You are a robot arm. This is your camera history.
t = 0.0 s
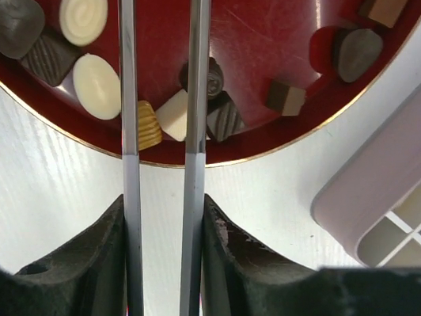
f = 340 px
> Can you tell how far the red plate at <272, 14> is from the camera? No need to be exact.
Its depth is about 23 centimeters.
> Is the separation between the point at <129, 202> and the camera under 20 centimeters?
yep
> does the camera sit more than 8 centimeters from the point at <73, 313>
nope
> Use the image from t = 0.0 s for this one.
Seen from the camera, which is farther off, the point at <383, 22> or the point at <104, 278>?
The point at <383, 22> lies farther out.
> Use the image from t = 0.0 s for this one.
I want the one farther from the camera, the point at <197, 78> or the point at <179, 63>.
It's the point at <179, 63>.
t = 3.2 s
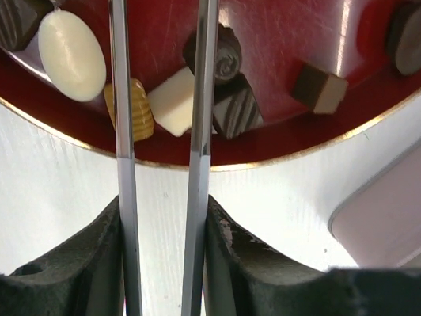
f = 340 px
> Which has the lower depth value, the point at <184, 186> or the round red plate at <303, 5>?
That's the round red plate at <303, 5>.
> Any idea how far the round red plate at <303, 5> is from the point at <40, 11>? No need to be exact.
Around 12 centimeters, point to point.
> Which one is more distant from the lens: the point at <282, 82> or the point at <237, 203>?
My answer is the point at <237, 203>.
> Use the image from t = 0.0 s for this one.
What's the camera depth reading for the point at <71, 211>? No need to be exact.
The depth is 24 centimeters.
